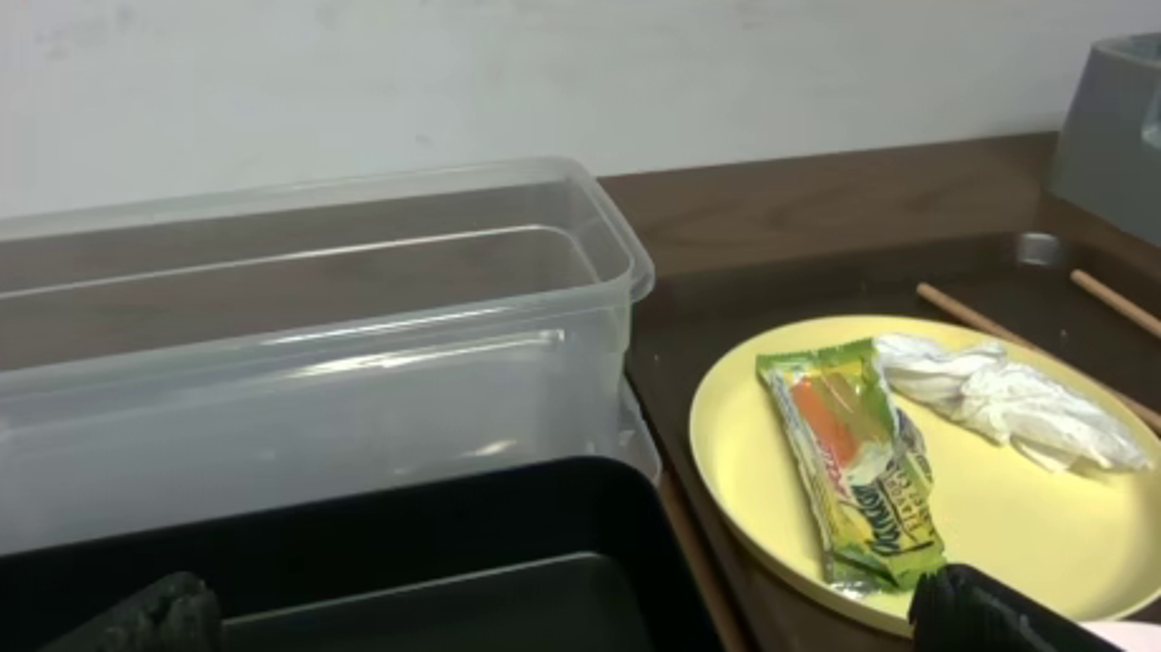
Query: From the gripper camera's point of view, where exactly is the snack wrapper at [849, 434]? Please answer with x, y, z in cm using the axes x right, y down, z forward.
Result: 12.2, 4.7, 34.8
Query: Can you work out the 3D position of the white scrap relative to the camera? Please use x right, y down, z forward and give the numbers in cm.
Result: 17.7, 2.7, 34.0
